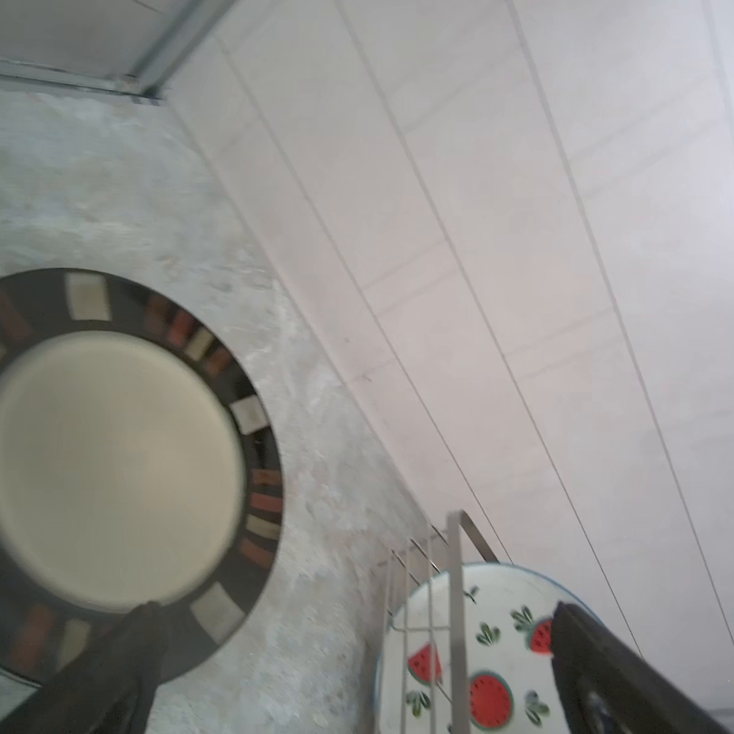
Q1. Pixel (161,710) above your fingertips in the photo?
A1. nope

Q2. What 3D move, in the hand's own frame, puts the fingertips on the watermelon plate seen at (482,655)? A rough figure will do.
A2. right 115 mm, down 269 mm, forward 163 mm

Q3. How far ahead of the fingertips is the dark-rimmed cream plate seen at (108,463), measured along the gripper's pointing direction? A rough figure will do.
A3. 132 mm

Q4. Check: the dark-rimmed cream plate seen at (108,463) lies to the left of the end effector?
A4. yep

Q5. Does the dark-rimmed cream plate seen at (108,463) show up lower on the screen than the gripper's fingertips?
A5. nope

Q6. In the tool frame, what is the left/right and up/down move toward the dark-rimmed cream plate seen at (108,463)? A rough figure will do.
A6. left 139 mm, down 51 mm

